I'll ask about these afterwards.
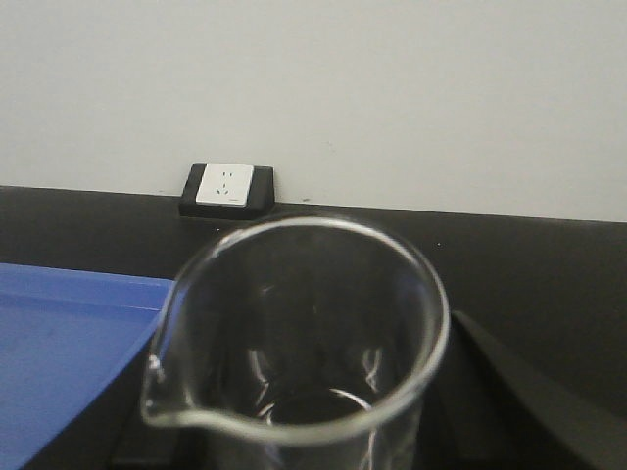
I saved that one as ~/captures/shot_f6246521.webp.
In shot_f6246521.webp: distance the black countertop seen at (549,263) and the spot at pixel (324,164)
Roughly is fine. 15 inches
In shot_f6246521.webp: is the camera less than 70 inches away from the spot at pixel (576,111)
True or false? true
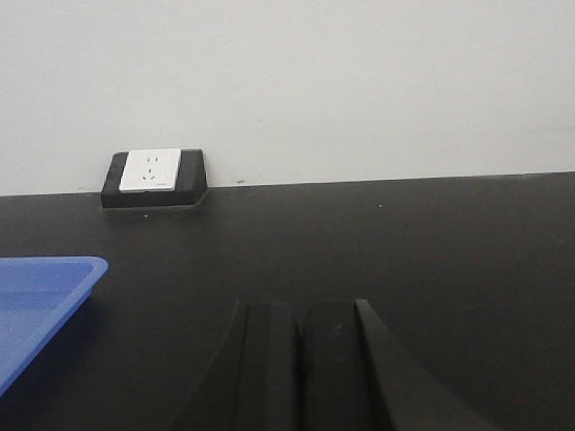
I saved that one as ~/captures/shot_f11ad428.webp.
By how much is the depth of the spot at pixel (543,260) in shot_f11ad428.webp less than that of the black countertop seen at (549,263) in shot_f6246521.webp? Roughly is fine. 5 inches
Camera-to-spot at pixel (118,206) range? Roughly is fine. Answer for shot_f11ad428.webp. 32 inches
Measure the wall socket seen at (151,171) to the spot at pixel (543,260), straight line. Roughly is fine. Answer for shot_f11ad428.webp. 23 inches
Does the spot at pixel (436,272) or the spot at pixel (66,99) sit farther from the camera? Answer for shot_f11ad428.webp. the spot at pixel (66,99)
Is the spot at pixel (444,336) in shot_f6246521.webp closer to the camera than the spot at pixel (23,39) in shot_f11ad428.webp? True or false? true
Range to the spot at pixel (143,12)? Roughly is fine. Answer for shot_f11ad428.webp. 32 inches
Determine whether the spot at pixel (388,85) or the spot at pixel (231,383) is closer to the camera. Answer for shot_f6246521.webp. the spot at pixel (231,383)
